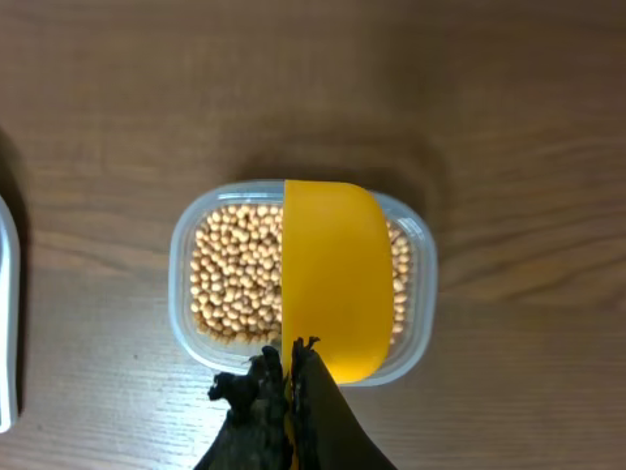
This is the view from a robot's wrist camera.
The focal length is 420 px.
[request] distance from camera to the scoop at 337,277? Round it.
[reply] Maybe 12 cm.
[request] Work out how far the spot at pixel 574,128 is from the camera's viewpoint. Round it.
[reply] It's about 32 cm away.
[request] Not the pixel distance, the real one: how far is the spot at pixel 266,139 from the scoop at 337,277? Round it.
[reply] Around 22 cm.
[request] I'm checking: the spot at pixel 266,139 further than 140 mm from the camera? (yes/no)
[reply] yes
